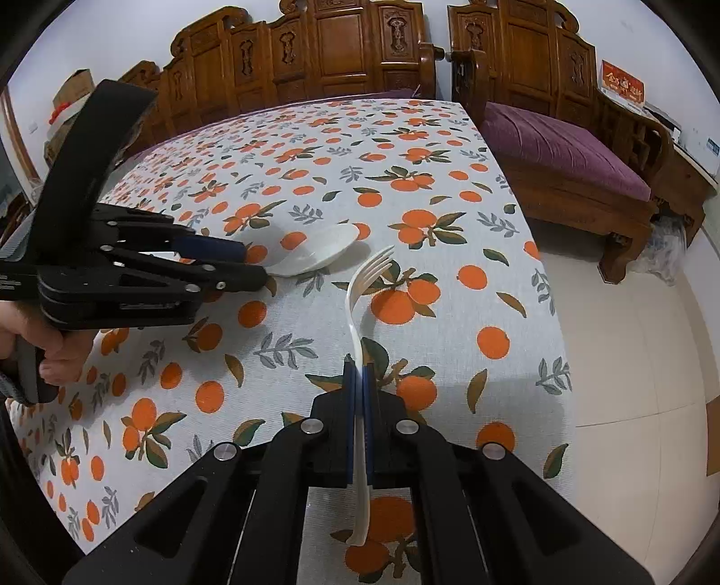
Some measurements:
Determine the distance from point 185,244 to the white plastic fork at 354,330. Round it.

13 cm

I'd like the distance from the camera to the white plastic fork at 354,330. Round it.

14 cm

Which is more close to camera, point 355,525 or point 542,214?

point 355,525

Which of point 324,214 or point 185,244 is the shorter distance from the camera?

point 185,244

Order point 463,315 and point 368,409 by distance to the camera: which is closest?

point 368,409

